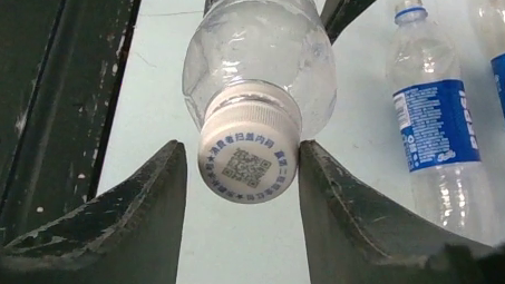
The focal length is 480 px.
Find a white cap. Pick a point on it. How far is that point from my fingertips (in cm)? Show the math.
Where the fingertips would meet: at (240, 151), depth ≈ 14.9 cm
White cap: at (250, 136), depth ≈ 13.2 cm
Ahead = object depth − fingertip depth = 13.2 − 14.9 = -1.7 cm
Right of the fingertips ≈ 0.3 cm
Down from the fingertips ≈ -0.6 cm
Straight-line distance = √(ahead² + right² + down²) = √((-1.7)² + 0.3² + (-0.6)²) = 1.8 cm
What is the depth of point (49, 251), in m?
0.069
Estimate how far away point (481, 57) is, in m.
0.515
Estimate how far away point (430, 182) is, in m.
0.413
